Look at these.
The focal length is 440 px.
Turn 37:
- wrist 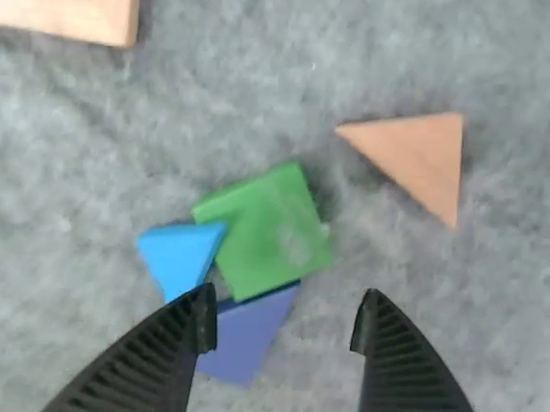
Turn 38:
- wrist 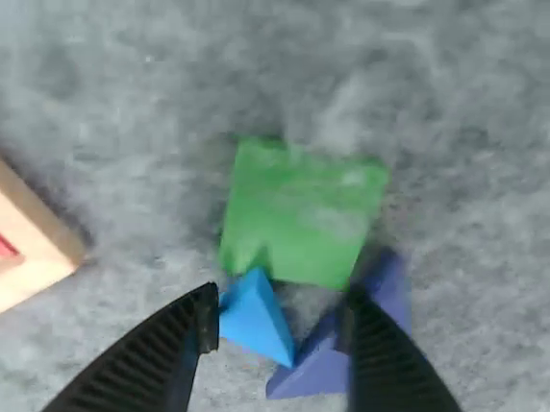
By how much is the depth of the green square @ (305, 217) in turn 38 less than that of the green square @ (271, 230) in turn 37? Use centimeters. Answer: 2.5 cm.
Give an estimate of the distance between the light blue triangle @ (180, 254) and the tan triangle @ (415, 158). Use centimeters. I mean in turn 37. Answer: 7.6 cm.
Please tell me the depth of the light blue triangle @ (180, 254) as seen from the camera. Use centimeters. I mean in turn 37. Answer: 13.7 cm.
